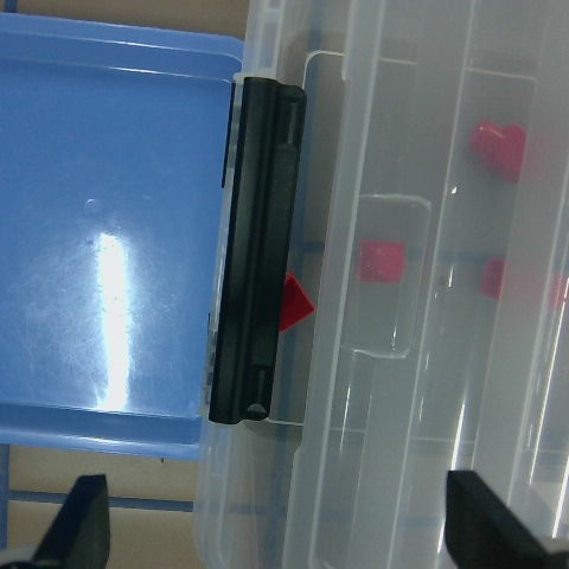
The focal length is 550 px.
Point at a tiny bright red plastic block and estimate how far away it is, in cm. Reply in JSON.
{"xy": [498, 147], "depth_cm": 43.4}
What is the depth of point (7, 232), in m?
0.452
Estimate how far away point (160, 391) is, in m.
0.468
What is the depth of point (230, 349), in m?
0.283
